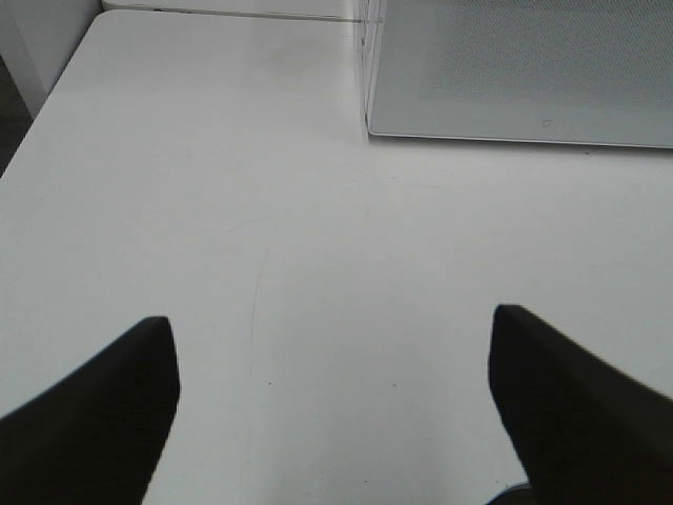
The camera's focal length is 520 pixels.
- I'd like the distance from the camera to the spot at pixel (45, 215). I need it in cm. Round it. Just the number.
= 46
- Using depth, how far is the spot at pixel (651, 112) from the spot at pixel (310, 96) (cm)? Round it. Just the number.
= 35
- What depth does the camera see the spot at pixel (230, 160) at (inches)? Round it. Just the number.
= 21
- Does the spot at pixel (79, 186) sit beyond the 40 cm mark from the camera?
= yes
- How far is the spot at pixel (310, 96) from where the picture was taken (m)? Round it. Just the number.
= 0.60
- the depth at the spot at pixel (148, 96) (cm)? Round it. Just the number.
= 59
